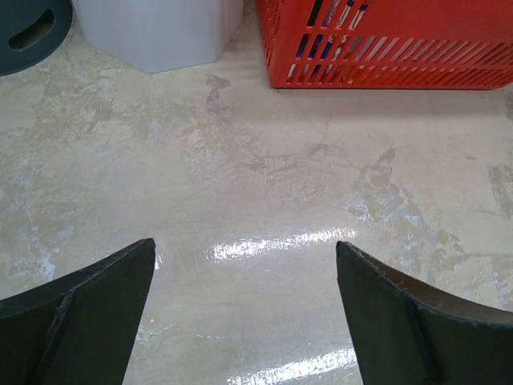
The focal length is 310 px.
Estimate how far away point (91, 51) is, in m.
0.38
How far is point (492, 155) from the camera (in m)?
0.45
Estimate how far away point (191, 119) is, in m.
0.38
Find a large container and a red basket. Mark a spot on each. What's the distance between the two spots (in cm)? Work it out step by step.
Large container: at (157, 35), depth ≈ 34.1 cm
Red basket: at (435, 44), depth ≈ 34.9 cm
Gap in the image plane ≈ 31.1 cm
Depth gap = 34.9 − 34.1 = 0.8 cm
Distance = √(gap in the image plane² + depth gap²) = √(31.1² + 0.8²) = 31.1 cm
